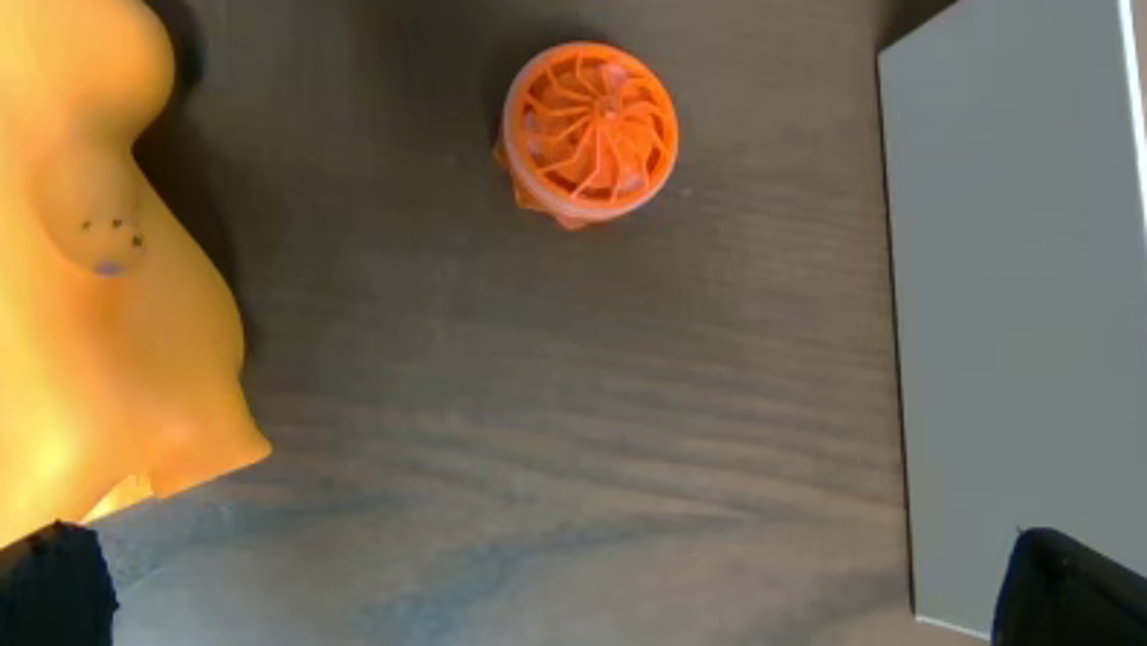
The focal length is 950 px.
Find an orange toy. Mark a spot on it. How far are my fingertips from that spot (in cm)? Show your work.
Where the fingertips would meet: pixel (531, 578), depth ~ 9.5 cm
Orange toy: pixel (586, 146), depth ~ 26.6 cm
Ahead = object depth - fingertip depth = 26.6 - 9.5 = 17.1 cm
Right of the fingertips ~ 1.4 cm
Down from the fingertips ~ -6.2 cm
Total distance = sqrt(ahead**2 + right**2 + down**2) = sqrt(17.1**2 + 1.4**2 + (-6.2)**2) = 18.2 cm
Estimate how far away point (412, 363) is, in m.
0.267
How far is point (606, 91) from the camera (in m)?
0.270
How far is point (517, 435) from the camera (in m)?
0.271
